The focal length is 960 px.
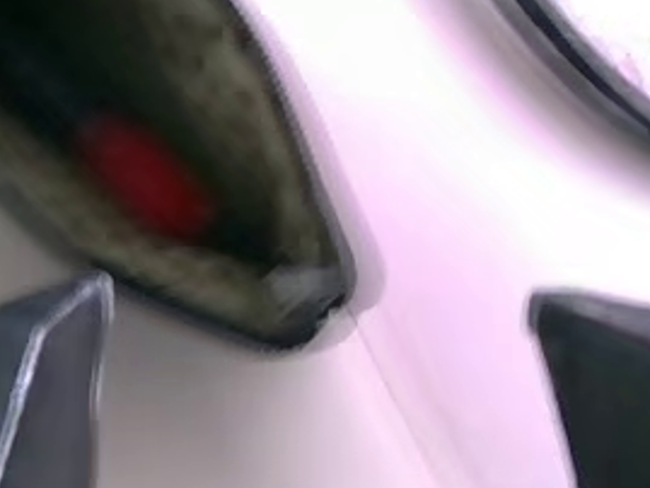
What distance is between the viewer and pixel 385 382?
0.26m

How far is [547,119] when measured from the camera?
0.39 m

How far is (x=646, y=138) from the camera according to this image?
415mm

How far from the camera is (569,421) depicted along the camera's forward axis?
0.322ft

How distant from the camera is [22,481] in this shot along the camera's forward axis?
67mm

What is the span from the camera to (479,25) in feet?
1.33
